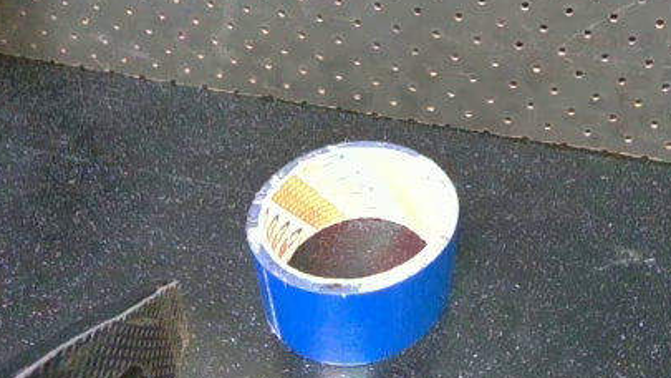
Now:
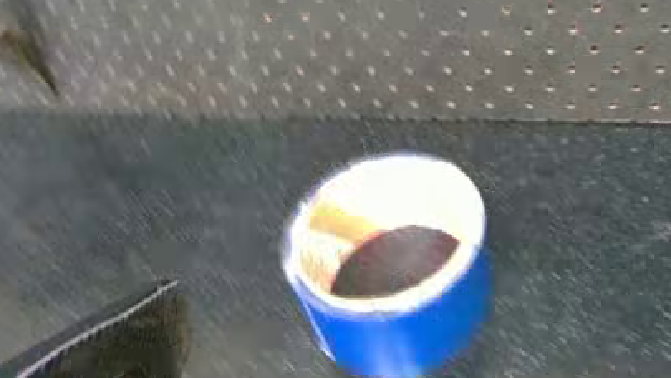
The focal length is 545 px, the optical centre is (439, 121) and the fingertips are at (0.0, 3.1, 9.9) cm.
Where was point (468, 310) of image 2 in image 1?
[426, 305]
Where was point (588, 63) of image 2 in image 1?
[571, 87]
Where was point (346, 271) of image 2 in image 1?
[303, 252]
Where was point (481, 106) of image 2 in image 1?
[460, 114]
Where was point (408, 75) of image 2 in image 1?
[393, 72]
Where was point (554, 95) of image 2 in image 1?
[533, 113]
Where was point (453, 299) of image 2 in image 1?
[414, 289]
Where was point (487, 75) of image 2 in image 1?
[472, 84]
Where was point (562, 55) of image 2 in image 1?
[547, 75]
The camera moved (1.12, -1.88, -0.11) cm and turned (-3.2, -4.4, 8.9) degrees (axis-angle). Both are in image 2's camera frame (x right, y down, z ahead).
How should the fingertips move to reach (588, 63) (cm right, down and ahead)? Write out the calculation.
Match in image 1: (571, 87)
Lens distortion: small
With the camera's turn undone = (571, 87) rotated by (3.2, 4.4, -8.9) degrees = (608, 31)
Parallax in y = 31 - 63 = -32 px
Pixels from centre = 31 - 121 = -90 px
Depth = (focal length * move down - pixels from centre * move ahead) / parallax = (545 * (-1.88) - (-90) * (-0.11)) / (-32) = (-1024.6 - 9.9) / (-32) = -1034.5 / (-32) = 32.3 cm
Right of the camera = (x - centre x) * depth / focal length = (588 - 439) * 32.3 / 545 = 8.8 cm
Down from the camera = (y - centre y) * depth / focal length = (63 - 121) * 32.3 / 545 = -3.4 cm
From the fingertips = (right, down, depth) - fingertips = (8.8, -3.4, 32.3) - (0.0, 3.1, 9.9) = (8.8, -6.5, 22.4) cm
Is that point where the fingertips would close? no
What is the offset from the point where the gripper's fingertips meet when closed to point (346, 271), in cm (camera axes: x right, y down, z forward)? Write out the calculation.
Match in image 1: (303, 252)
Lens distortion: small
With the camera's turn undone = (303, 252) rotated by (3.2, 4.4, -8.9) degrees = (367, 234)
Parallax in y = 234 - 271 = -37 px
Pixels from centre = 234 - 121 = 113 px
Depth = (focal length * move down - pixels from centre * move ahead) / parallax = (545 * (-1.88) - 113 * (-0.11)) / (-37) = (-1024.6 - (-12.43)) / (-37) = -1012.17 / (-37) = 27.4 cm
Right of the camera = (x - centre x) * depth / focal length = (346 - 439) * 27.4 / 545 = -4.7 cm
Down from the camera = (y - centre y) * depth / focal length = (271 - 121) * 27.4 / 545 = 7.5 cm
From the fingertips = (right, down, depth) - fingertips = (-4.7, 7.5, 27.4) - (0.0, 3.1, 9.9) = (-4.7, 4.4, 17.5) cm
Is that point where the fingertips would close? no
